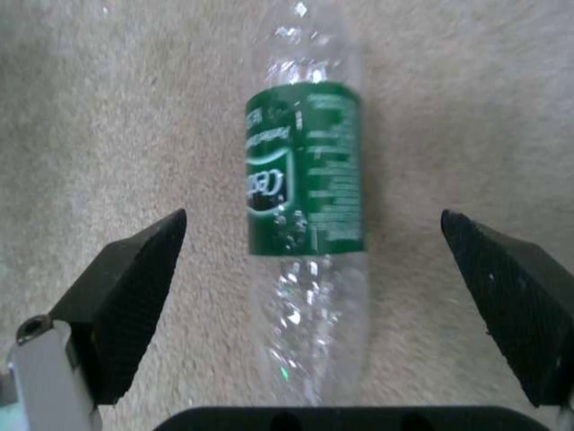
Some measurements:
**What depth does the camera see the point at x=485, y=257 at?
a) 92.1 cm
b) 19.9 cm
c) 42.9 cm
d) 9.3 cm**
d)

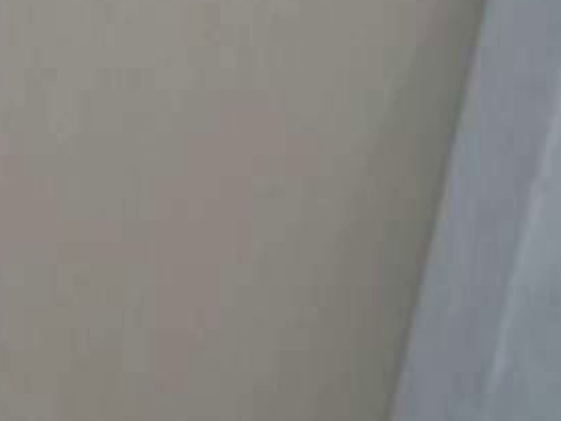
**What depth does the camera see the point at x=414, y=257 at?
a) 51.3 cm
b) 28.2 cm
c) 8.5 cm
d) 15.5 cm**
a)

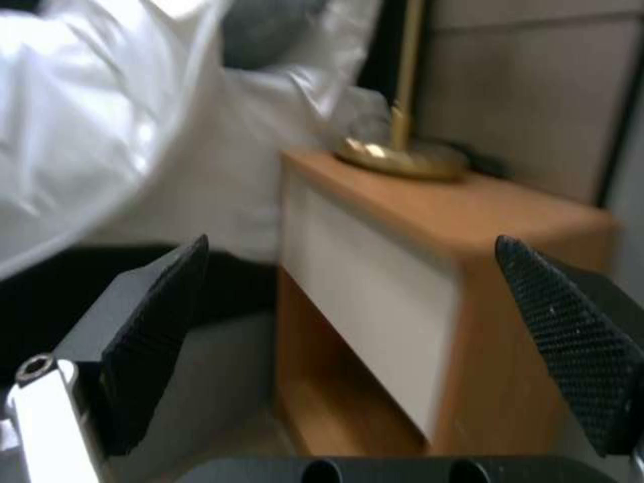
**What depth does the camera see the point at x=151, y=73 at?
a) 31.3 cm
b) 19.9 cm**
a)

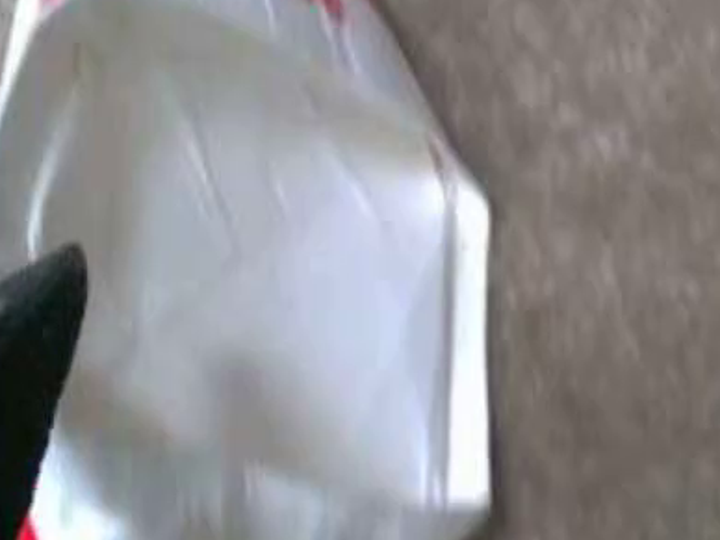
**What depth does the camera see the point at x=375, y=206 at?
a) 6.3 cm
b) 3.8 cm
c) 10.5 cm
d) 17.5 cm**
d)

